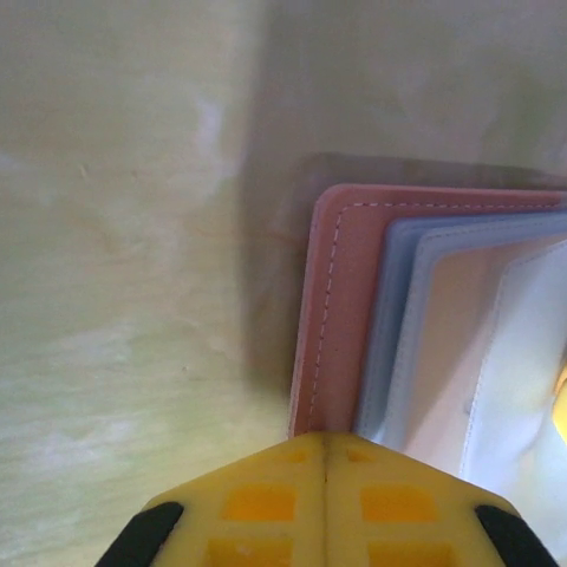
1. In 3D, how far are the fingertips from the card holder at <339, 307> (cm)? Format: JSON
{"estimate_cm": 2.8}
